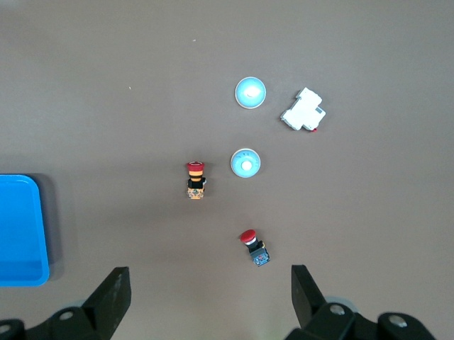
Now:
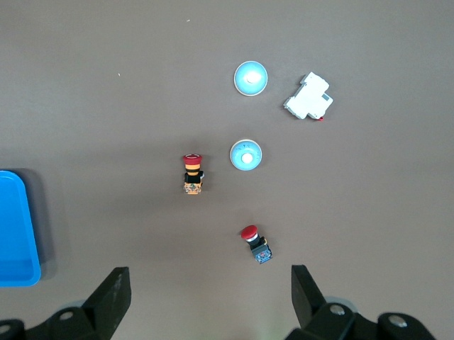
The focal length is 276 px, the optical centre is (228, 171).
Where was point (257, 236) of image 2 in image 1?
[256, 239]
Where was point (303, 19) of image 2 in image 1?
[298, 40]
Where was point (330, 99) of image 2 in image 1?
[323, 112]
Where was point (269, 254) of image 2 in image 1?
[266, 257]
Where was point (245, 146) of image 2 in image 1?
[244, 154]
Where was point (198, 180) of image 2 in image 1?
[201, 186]
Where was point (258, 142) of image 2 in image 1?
[257, 150]
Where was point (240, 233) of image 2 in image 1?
[239, 237]
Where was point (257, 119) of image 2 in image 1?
[256, 130]
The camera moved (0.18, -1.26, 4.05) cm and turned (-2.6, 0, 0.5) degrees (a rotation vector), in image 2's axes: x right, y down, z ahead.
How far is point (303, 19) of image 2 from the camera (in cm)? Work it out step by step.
Match in image 1: (298, 40)
Lens distortion: small
With the camera's turn undone = (298, 40) rotated by (2.6, 0, -0.5) degrees = (298, 24)
Shift in x = 298 − 303 = -5 px, too small to triangulate
Depth ≈ 50.6 cm
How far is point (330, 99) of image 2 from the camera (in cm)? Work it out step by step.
Match in image 1: (323, 112)
Lens distortion: small
With the camera's turn undone = (323, 112) rotated by (2.6, 0, -0.5) degrees = (323, 98)
Shift in x = 323 − 330 = -7 px, too small to triangulate
Depth ≈ 50.4 cm
